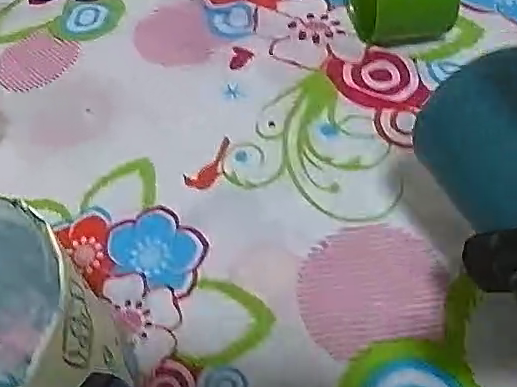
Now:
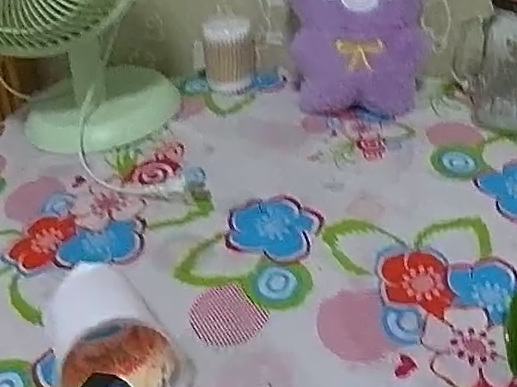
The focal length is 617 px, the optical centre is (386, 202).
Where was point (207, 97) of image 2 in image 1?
out of view
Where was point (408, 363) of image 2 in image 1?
[243, 54]
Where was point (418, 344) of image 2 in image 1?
[252, 35]
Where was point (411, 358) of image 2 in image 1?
[246, 49]
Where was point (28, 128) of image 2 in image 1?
out of view
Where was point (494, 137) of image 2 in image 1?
out of view
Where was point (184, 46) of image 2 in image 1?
out of view
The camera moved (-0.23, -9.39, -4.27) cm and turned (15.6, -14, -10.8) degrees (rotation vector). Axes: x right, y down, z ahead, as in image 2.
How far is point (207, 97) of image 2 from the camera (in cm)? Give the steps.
Same point in image 1: out of view, so can't triangulate
Estimated depth ≈ 64.9 cm
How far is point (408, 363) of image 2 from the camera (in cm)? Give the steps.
Same point in image 1: (243, 54)
Lens distortion: too large to triangulate
Estimated depth ≈ 36.8 cm
